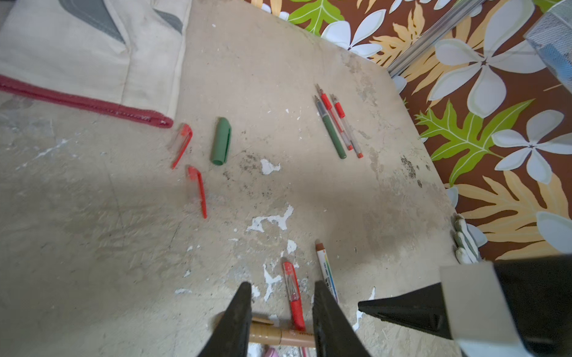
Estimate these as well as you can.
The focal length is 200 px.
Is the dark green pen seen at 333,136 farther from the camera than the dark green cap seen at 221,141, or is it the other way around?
dark green pen
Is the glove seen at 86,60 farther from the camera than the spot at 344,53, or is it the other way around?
spot at 344,53
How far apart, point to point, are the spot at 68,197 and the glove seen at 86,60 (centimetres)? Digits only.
12.3
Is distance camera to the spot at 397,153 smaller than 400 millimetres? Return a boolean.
False
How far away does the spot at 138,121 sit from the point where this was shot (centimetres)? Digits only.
20.0
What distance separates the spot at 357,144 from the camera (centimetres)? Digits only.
41.1
